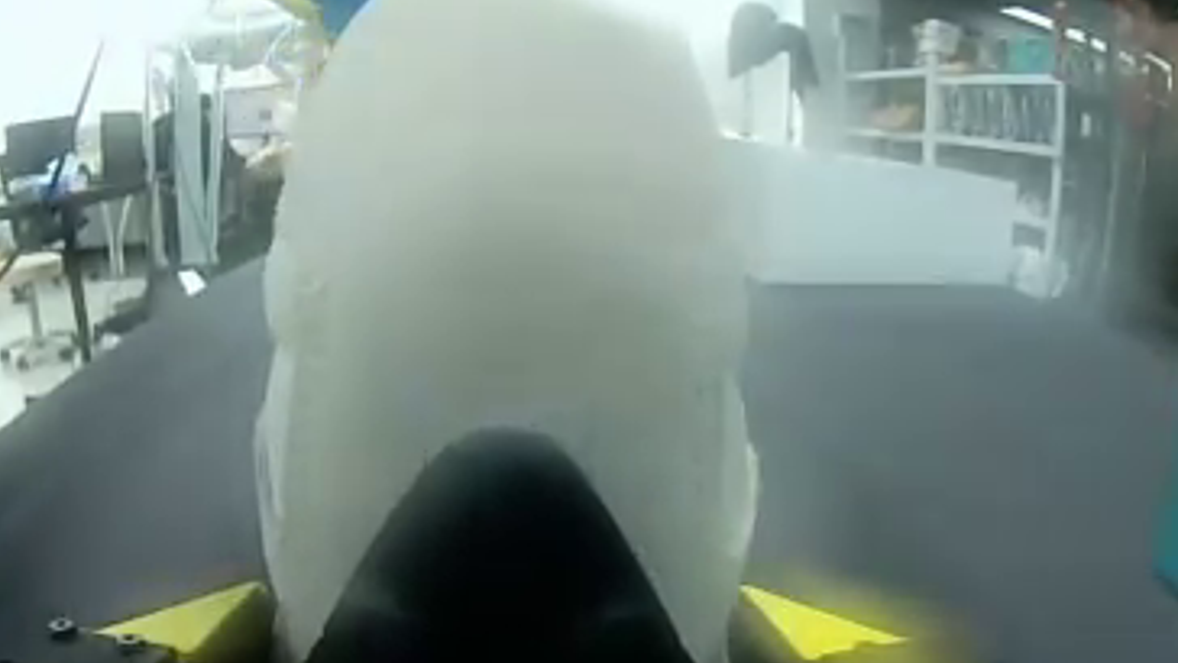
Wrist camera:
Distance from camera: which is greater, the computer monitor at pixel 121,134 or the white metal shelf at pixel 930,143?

white metal shelf

